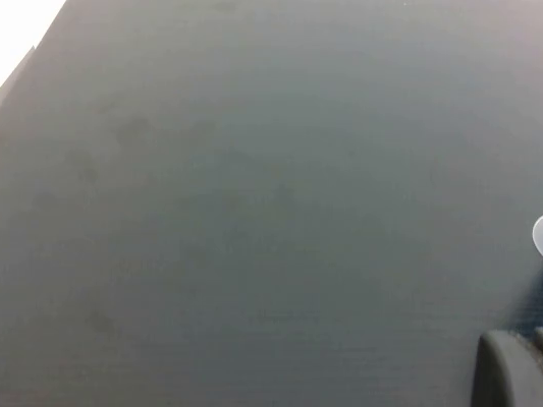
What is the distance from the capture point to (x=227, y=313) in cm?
26.0

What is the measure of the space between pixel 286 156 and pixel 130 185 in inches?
3.53

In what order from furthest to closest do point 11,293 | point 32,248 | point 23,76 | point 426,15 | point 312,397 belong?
point 426,15, point 23,76, point 32,248, point 11,293, point 312,397

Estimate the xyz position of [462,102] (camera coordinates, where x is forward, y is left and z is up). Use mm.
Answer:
(421, -129, 69)

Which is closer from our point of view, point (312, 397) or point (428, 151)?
point (312, 397)

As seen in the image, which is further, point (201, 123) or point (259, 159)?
point (201, 123)

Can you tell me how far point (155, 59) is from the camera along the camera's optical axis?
0.45 meters

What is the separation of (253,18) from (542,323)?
1.158ft

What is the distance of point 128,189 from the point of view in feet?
1.07

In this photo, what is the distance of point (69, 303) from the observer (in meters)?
0.26

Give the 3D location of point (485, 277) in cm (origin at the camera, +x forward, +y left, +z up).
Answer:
(28.4, -9.9, -3.4)

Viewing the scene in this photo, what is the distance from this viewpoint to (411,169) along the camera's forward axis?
0.35m

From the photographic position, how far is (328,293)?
272 mm

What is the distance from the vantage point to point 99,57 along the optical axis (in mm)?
446

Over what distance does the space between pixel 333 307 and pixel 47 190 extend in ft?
0.53

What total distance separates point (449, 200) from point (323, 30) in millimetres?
232

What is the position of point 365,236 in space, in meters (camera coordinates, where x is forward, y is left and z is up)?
(0.304, -0.046, -0.016)

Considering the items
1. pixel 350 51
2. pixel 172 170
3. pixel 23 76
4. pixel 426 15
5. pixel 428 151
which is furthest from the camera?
pixel 426 15

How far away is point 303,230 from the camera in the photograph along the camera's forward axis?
30.6cm

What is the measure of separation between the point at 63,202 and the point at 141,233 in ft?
0.15

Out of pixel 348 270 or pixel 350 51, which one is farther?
pixel 350 51

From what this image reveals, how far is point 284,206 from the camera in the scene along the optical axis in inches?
12.62

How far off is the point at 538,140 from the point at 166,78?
9.65 inches
